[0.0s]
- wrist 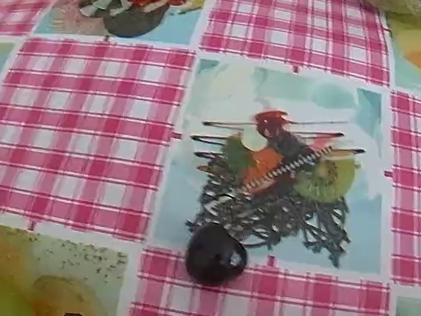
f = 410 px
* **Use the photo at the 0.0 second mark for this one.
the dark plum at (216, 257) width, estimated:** 2.6 centimeters
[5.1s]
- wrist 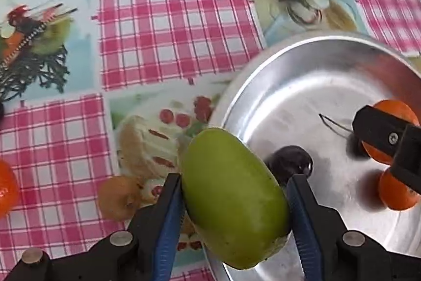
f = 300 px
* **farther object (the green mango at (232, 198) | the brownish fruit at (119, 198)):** The brownish fruit
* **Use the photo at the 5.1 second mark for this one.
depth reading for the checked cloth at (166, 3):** 22.4 centimeters
